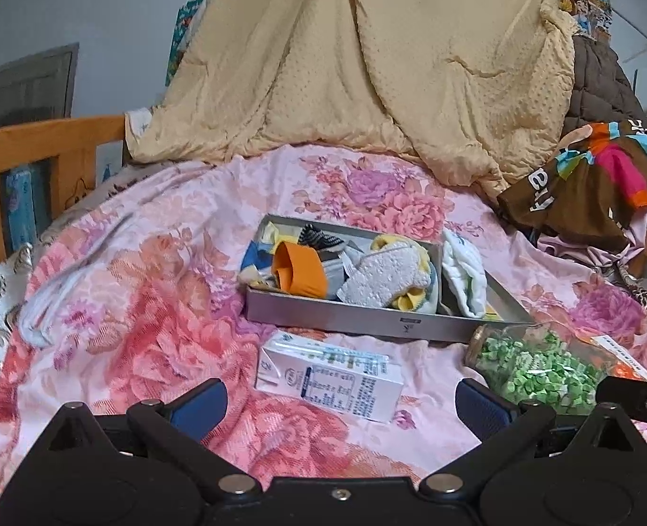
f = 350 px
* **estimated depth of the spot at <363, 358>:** 11.2 inches.
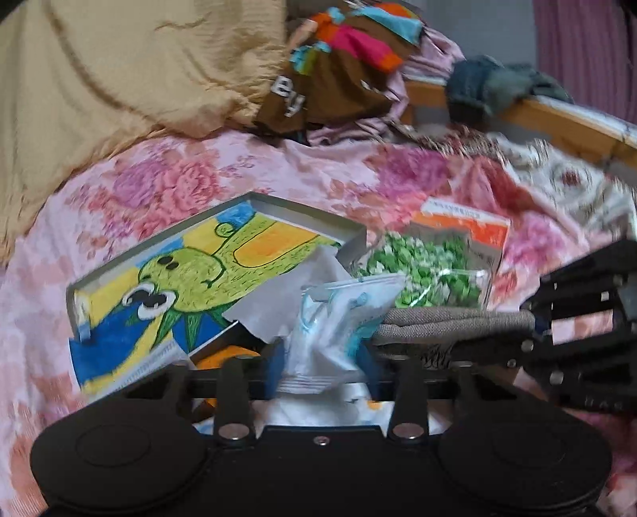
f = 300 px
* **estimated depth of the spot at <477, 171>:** 15.3 inches.
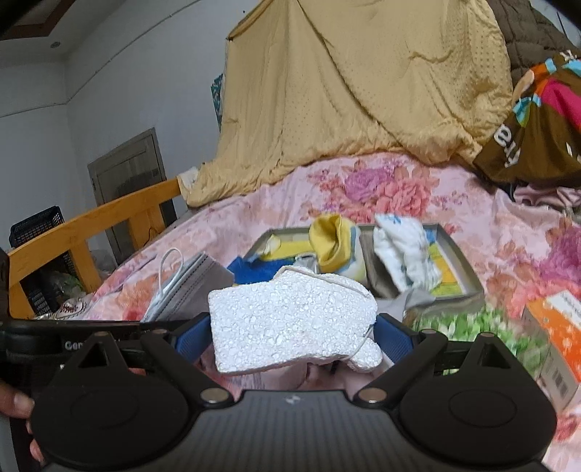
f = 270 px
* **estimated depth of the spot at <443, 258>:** 16.4 inches.
